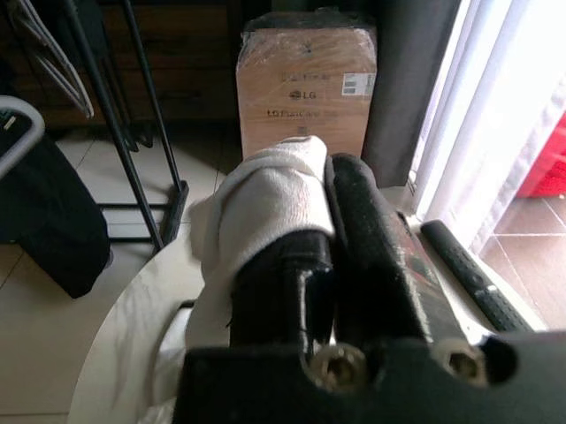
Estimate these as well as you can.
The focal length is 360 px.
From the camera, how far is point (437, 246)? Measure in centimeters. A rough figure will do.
48 cm, roughly.
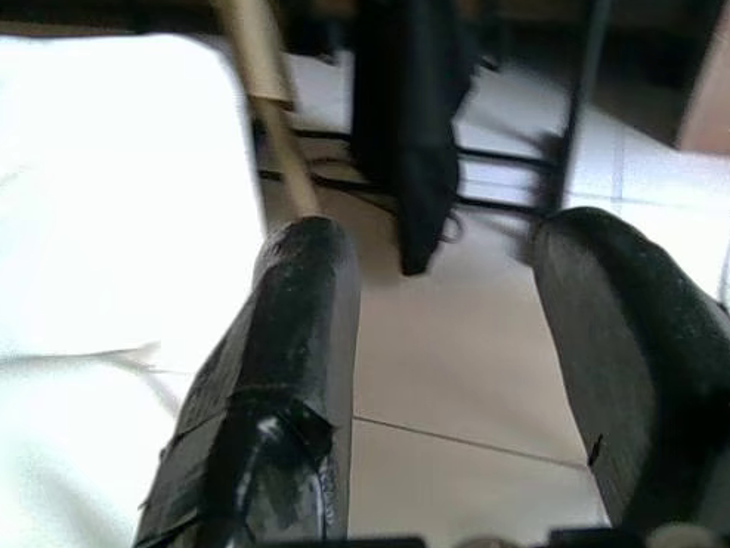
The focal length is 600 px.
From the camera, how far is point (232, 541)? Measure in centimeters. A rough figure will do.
6 cm, roughly.
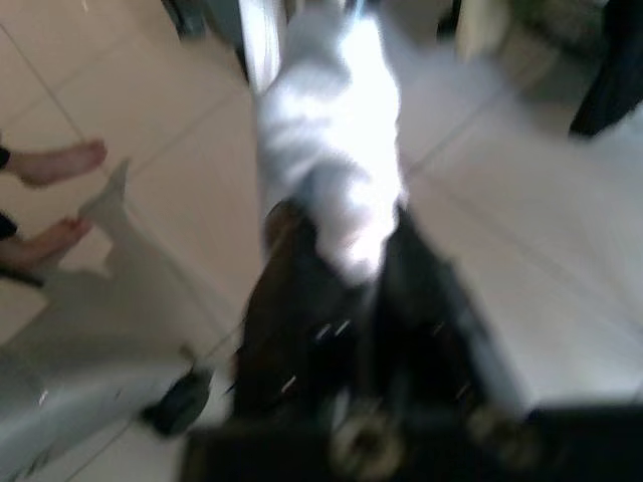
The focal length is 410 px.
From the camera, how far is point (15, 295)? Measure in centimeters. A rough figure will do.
94 cm, roughly.
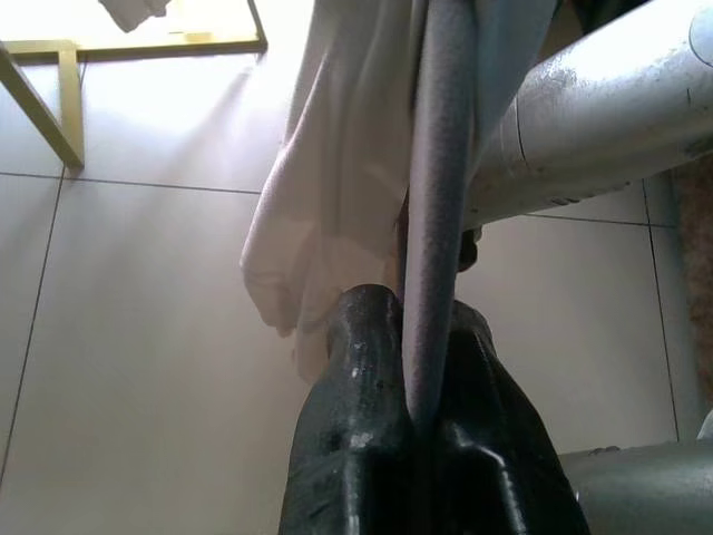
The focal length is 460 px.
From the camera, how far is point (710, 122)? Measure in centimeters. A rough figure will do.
21 cm, roughly.
